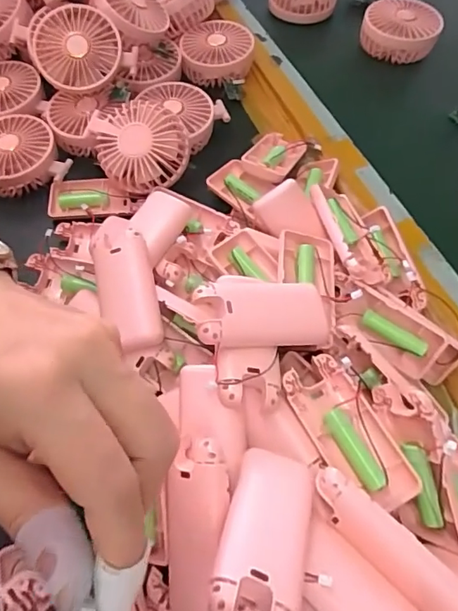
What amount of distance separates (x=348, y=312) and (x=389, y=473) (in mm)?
120

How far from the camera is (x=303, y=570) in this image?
0.298 metres

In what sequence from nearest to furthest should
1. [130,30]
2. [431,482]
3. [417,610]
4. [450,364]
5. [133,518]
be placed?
[133,518] → [417,610] → [431,482] → [450,364] → [130,30]

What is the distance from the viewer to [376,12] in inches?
22.04

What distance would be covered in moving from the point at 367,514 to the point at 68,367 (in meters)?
0.224

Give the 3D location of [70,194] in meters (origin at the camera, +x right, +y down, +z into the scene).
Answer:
(-0.160, -0.113, 0.454)

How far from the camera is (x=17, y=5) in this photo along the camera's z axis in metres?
0.461

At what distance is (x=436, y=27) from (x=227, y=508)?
21.81 inches

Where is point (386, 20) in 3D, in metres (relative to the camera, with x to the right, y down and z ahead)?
(0.191, -0.349, 0.554)

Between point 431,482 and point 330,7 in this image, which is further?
point 330,7

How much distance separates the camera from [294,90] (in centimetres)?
54.4

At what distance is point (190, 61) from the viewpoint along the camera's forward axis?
511mm

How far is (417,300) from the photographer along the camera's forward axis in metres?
0.420

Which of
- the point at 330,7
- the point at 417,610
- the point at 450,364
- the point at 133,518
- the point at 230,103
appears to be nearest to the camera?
the point at 133,518

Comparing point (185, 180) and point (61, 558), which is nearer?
point (61, 558)

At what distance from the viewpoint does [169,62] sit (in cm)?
50.2

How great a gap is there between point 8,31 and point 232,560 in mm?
522

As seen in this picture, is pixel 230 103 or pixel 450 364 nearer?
pixel 450 364

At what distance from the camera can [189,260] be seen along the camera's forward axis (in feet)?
1.351

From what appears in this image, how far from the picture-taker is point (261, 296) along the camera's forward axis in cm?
34.7

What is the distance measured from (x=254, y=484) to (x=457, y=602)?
0.114 m

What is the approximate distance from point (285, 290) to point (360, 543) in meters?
0.153

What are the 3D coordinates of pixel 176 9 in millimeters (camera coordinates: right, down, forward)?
(-60, -348, 503)
